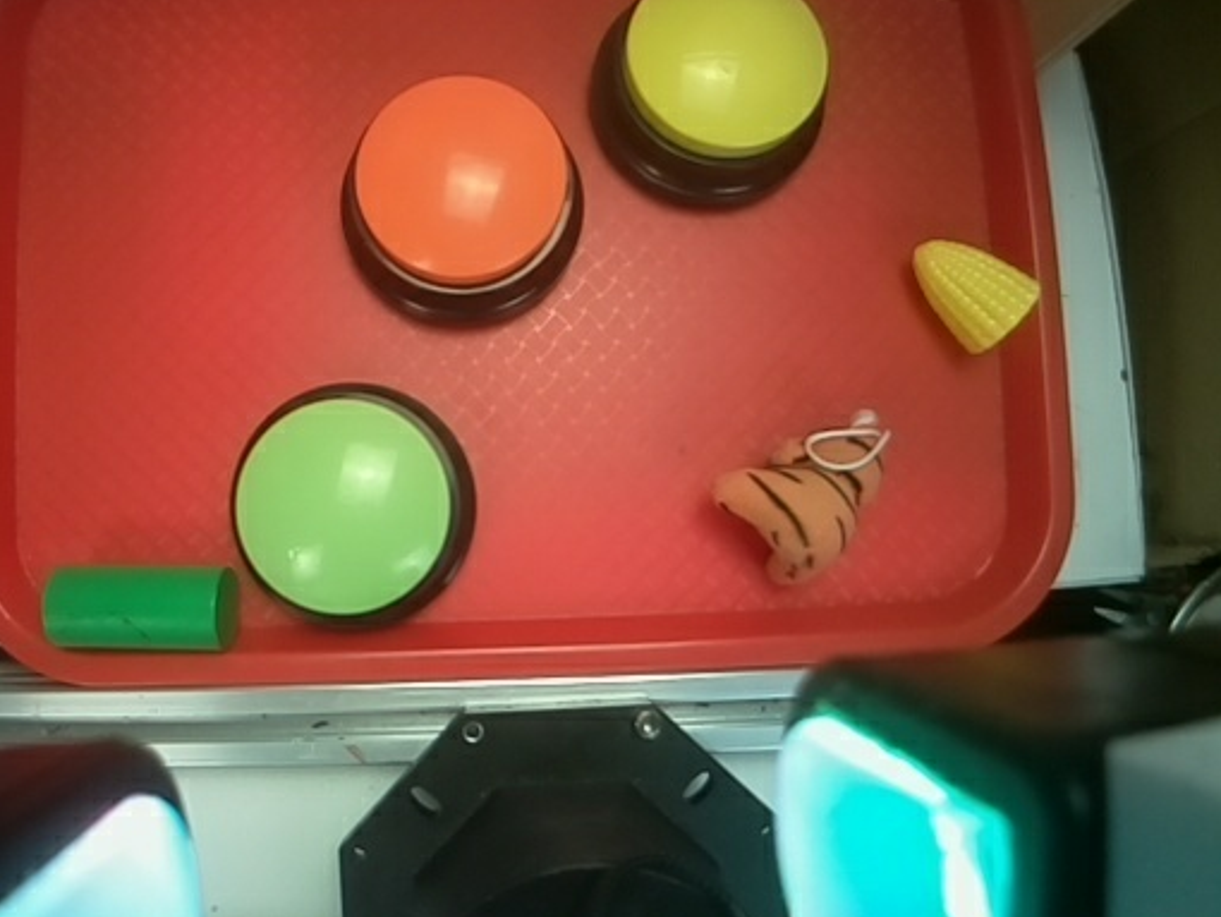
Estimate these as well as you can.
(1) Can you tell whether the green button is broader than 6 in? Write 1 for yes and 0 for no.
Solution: 0
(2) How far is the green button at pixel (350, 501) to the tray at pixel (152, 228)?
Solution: Around 5.4 in, point to point.
